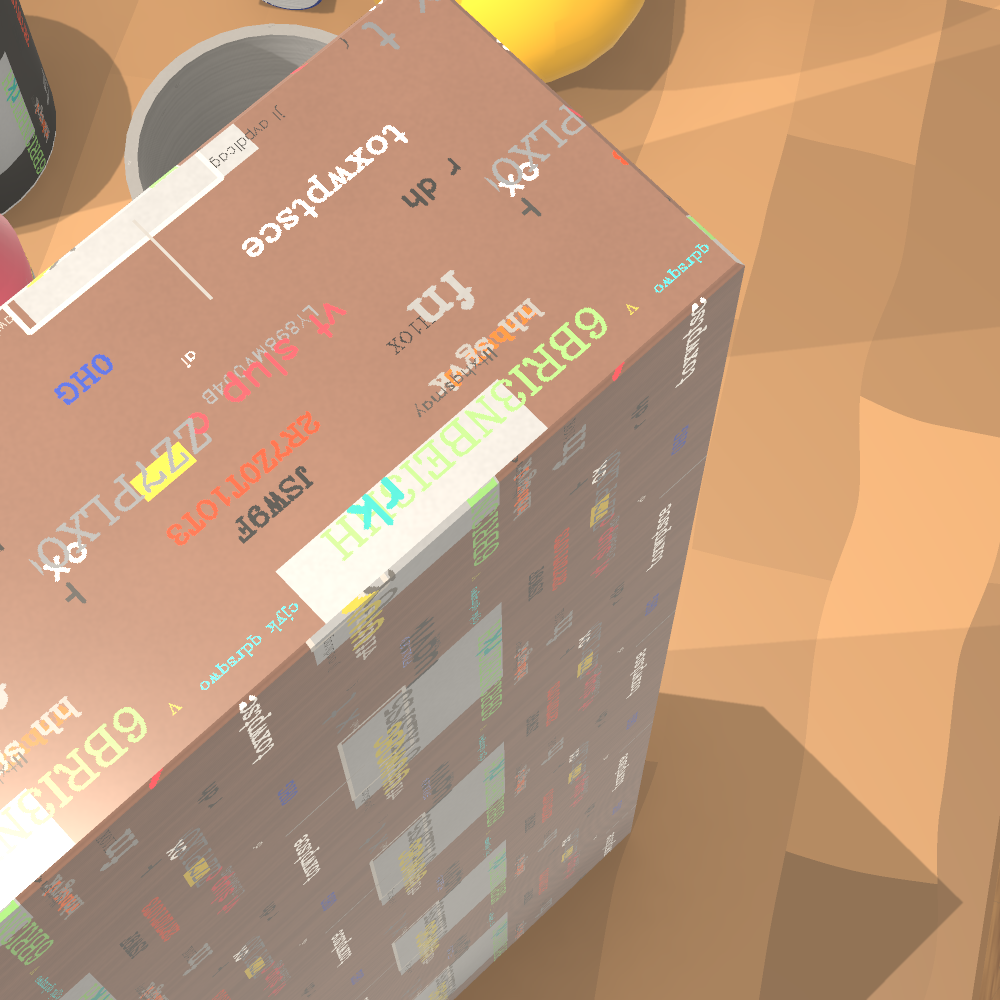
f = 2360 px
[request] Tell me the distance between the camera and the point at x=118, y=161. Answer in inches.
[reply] 25.4 inches
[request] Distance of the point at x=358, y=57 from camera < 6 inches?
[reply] no
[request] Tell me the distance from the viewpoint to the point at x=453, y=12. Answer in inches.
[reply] 11.8 inches
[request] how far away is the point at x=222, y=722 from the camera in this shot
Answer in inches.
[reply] 10.6 inches
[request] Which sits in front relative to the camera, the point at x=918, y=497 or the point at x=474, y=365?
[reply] the point at x=474, y=365
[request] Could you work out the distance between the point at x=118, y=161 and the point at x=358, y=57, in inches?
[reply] 14.1 inches
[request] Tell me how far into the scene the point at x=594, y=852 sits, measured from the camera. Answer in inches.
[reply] 21.9 inches
